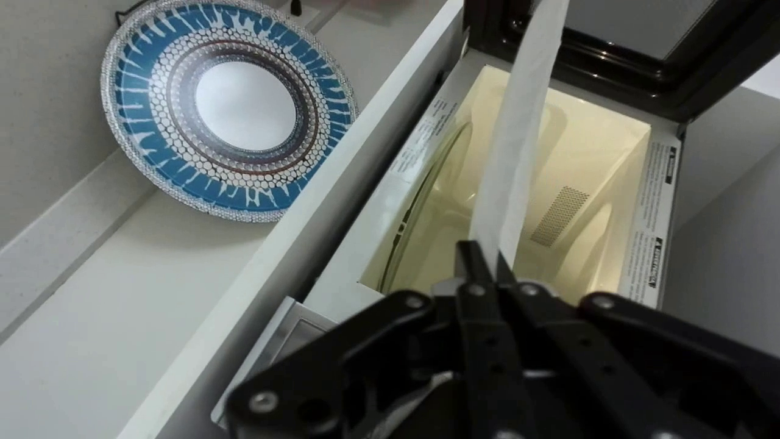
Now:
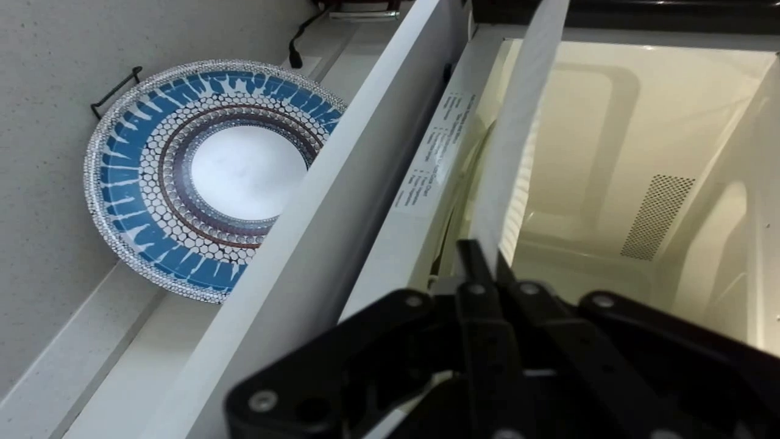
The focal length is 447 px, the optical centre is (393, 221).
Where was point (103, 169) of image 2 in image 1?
[118, 74]
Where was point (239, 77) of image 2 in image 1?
[249, 15]
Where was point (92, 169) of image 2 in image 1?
[108, 71]
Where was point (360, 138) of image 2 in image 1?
[380, 120]
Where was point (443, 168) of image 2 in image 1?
[426, 151]
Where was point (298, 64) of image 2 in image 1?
[298, 12]
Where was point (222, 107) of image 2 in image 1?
[230, 41]
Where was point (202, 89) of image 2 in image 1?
[214, 19]
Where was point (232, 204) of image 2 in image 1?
[227, 131]
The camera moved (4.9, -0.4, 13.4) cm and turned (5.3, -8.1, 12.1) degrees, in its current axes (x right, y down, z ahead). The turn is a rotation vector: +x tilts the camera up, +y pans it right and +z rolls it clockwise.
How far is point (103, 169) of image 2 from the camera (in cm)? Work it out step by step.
Same point in image 1: (118, 74)
Lens distortion: small
With the camera's turn undone = (118, 74) rotated by (-5.3, 8.1, -12.1) degrees = (185, 176)
Disparity in x = 185 - 103 = 82 px
Pixels from centre = 185 - 393 = -208 px
Depth = (focal length * move right - pixels from centre * move ahead) / disparity = (447 * 4.9 - (-208) * 13.4) / 82 = (2190.3 - (-2787.2)) / 82 = 4977.5 / 82 = 60.7 cm
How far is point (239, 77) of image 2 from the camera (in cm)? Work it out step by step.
Same point in image 1: (249, 15)
Lens distortion: small
With the camera's turn undone = (249, 15) rotated by (-5.3, 8.1, -12.1) degrees = (287, 95)
Disparity in x = 287 - 239 = 48 px
Pixels from centre = 287 - 393 = -106 px
Depth = (focal length * move right - pixels from centre * move ahead) / disparity = (447 * 4.9 - (-106) * 13.4) / 48 = (2190.3 - (-1420.4)) / 48 = 3610.7 / 48 = 75.2 cm
